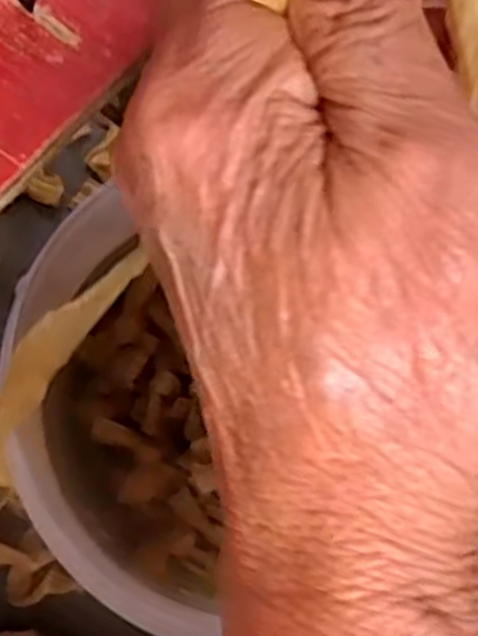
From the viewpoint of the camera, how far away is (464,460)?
133 millimetres

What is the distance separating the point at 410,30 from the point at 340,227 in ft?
0.110

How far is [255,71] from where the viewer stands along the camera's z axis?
0.431ft

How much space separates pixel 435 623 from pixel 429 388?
0.115ft

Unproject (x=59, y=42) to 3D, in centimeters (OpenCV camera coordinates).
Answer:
(-5.5, -8.4, 26.0)

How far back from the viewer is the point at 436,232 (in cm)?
12.6

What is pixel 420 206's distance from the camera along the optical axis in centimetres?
12.6

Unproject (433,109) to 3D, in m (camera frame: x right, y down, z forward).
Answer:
(0.028, -0.030, 0.129)

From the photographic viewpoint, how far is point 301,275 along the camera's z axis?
0.126m

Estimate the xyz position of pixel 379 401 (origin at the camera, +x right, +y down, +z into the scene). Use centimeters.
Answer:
(2.0, 1.2, 12.9)

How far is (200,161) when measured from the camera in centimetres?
13.2

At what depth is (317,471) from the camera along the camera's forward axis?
132mm

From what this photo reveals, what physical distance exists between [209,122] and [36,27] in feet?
0.507

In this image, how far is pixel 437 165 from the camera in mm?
126

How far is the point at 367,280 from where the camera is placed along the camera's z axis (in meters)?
0.126
